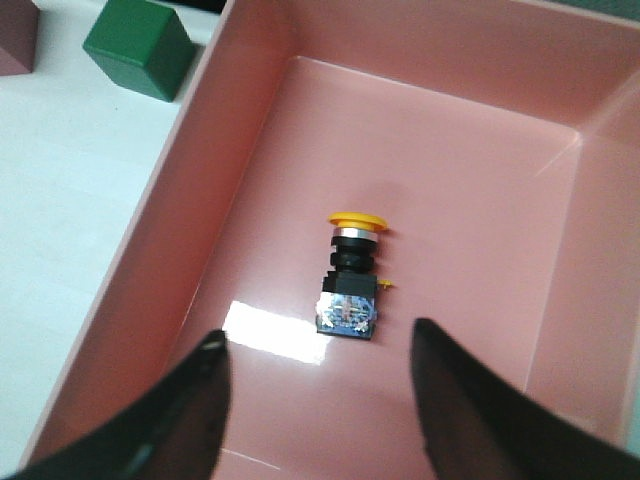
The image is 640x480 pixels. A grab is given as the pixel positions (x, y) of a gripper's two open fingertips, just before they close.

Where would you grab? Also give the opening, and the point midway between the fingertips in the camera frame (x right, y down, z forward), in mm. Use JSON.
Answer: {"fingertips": [[309, 274], [394, 283]], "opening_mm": 55, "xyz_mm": [23, 33, 320]}

